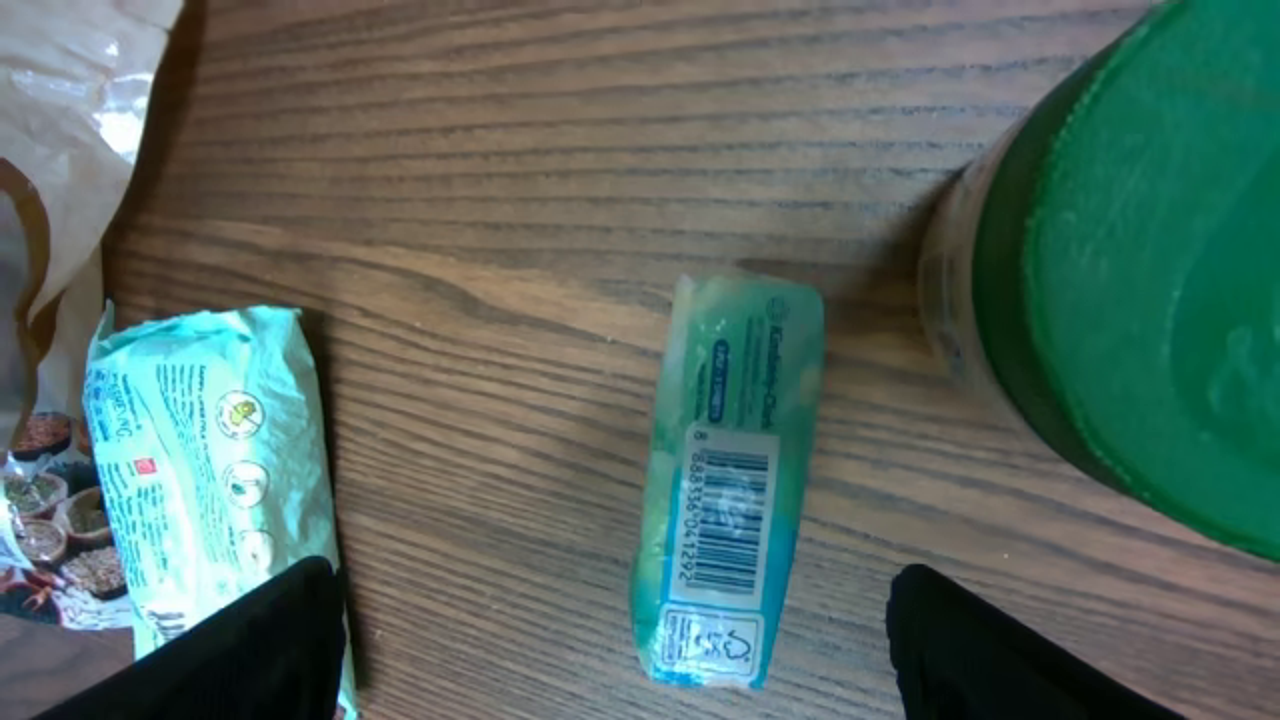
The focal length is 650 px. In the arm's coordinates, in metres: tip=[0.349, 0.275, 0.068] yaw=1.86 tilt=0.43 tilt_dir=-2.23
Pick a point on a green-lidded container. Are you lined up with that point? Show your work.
Green-lidded container: at (1161, 261)
Going straight down, the gripper lands at: (665, 542)
Error right in the picture ~ 0.059 m
Error up in the picture ~ 0.047 m
Picture right, in the arm's axes = (cos(yaw), sin(yaw)) = (cos(1.86), sin(1.86)) = (-0.285, 0.958)
Picture up, in the arm's axes = (-sin(yaw), cos(yaw)) = (-0.958, -0.285)
Move = error right * picture right + error up * picture up = 0.059 * (-0.285, 0.958) + 0.047 * (-0.958, -0.285) = (-0.062, 0.043) m
Target = tip + move = (0.349, 0.275) + (-0.062, 0.043) = (0.287, 0.318) m
Length of the move = sqrt((-0.062)**2 + 0.043**2) = 0.075 m
Lined up (within 0.02 m)? 0.075 >= 0.02, so no
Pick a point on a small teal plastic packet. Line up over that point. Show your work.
Small teal plastic packet: at (731, 483)
Going straight down, the gripper lands at: (665, 542)
Error right in the picture ~ 0.012 m
Error up in the picture ~ 0.011 m
Picture right, in the arm's axes = (cos(yaw), sin(yaw)) = (cos(1.86), sin(1.86)) = (-0.285, 0.958)
Picture up, in the arm's axes = (-sin(yaw), cos(yaw)) = (-0.958, -0.285)
Move = error right * picture right + error up * picture up = 0.012 * (-0.285, 0.958) + 0.011 * (-0.958, -0.285) = (-0.014, 0.008) m
Target = tip + move = (0.349, 0.275) + (-0.014, 0.008) = (0.335, 0.283) m
Length of the move = sqrt((-0.014)**2 + 0.008**2) = 0.016 m
Lined up to begin with (within 0.02 m)? 0.016 < 0.02, so yes
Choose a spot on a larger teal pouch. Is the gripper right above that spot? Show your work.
Larger teal pouch: at (201, 483)
Going straight down, the gripper lands at: (665, 542)
Error right in the picture ~ -0.139 m
Error up in the picture ~ -0.008 m, ignoring height (the point only appears above the landing spot because of the viewpoint)
Picture right, in the arm's axes = (cos(yaw), sin(yaw)) = (cos(1.86), sin(1.86)) = (-0.285, 0.958)
Picture up, in the arm's axes = (-sin(yaw), cos(yaw)) = (-0.958, -0.285)
Move = error right * picture right + error up * picture up = -0.139 * (-0.285, 0.958) + (-0.008) * (-0.958, -0.285) = (0.047, -0.131) m
Target = tip + move = (0.349, 0.275) + (0.047, -0.131) = (0.396, 0.144) m
Length of the move = sqrt(0.047**2 + (-0.131)**2) = 0.139 m
Lined up (within 0.02 m)? 0.139 >= 0.02, so no
